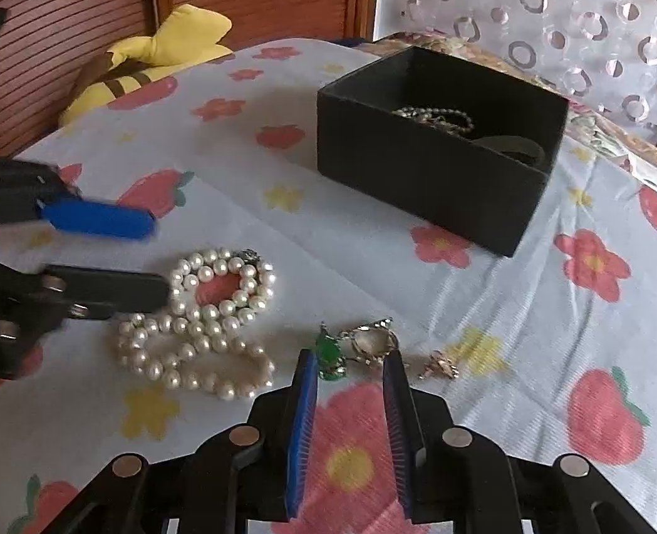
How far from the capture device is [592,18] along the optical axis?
121.2 cm

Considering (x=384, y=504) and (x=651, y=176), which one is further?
(x=651, y=176)

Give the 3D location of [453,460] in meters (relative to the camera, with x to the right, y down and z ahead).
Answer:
(0.026, 0.041, 0.072)

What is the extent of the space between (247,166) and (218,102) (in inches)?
4.47

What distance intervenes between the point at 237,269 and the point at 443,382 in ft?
0.348

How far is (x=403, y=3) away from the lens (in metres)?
1.820

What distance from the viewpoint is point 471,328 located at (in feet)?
0.538

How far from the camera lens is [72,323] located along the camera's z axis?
0.161 metres

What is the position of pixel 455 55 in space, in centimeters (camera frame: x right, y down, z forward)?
(40.4, -69.4, 107.7)

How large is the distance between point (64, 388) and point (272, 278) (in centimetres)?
11.4

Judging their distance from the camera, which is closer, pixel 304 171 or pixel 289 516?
pixel 289 516

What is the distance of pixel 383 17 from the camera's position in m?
1.957

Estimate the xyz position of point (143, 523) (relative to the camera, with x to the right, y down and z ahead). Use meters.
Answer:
(-0.036, 0.049, 0.055)

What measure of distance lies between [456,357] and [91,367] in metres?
0.162

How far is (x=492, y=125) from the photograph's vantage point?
0.259 m

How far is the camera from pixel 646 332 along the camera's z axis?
6.20 inches

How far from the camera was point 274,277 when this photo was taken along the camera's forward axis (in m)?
0.180

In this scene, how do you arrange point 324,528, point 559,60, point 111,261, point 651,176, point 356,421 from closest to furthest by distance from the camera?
1. point 324,528
2. point 356,421
3. point 111,261
4. point 651,176
5. point 559,60

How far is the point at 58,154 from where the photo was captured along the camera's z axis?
26.8 cm

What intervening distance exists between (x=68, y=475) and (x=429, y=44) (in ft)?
4.478

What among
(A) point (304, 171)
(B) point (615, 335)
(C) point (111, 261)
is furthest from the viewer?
(A) point (304, 171)

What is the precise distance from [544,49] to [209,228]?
2.030 metres
